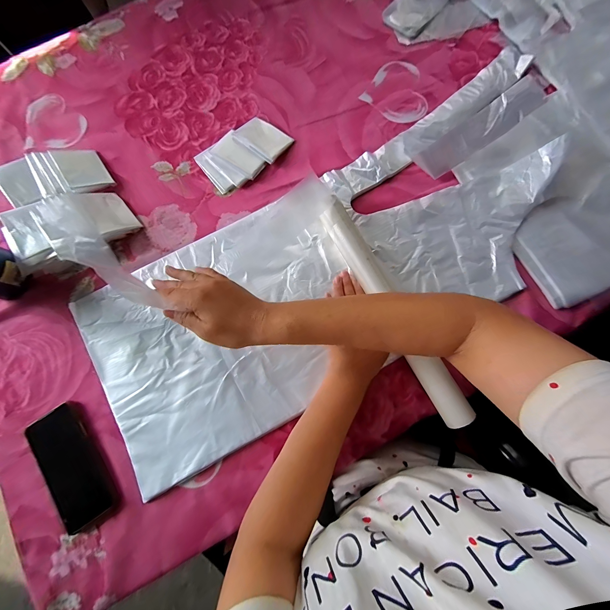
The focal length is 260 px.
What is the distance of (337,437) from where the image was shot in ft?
1.000

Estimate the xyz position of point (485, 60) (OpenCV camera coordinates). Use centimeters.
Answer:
(32.0, -43.2, 46.9)

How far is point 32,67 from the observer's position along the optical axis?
50.1cm

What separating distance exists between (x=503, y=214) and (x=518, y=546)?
16.24 inches

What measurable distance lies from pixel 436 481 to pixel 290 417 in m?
0.190

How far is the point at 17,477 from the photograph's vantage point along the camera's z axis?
0.376 meters

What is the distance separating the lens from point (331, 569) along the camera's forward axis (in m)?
0.209

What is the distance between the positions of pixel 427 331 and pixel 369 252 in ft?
0.563

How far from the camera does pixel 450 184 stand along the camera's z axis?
432 millimetres

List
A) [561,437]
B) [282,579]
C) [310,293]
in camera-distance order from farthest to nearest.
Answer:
[310,293], [282,579], [561,437]

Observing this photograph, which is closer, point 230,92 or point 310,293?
point 310,293

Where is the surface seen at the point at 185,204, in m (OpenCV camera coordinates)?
(-0.201, -0.167, 0.443)

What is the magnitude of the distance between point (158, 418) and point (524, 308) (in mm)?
561

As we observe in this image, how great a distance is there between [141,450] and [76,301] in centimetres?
24.6

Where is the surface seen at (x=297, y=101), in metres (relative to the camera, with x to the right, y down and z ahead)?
(-0.014, -0.365, 0.475)

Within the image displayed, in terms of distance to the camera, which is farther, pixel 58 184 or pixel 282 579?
pixel 58 184

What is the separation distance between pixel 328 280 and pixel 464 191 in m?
0.258

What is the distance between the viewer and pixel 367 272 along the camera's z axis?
0.378 m

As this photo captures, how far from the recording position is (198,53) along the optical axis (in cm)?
49.8

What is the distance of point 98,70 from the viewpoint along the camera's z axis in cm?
49.6

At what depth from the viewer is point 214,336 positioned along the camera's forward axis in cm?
26.8

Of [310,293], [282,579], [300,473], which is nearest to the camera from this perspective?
[282,579]

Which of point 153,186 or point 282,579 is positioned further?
point 153,186
